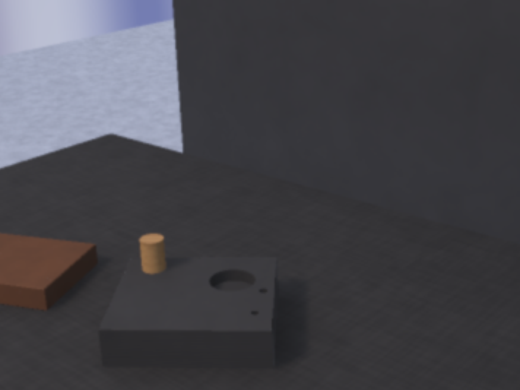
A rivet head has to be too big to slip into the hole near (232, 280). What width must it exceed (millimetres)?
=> 39 mm
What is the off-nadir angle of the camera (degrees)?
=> 68°
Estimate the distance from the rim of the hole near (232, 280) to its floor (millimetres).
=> 11 mm
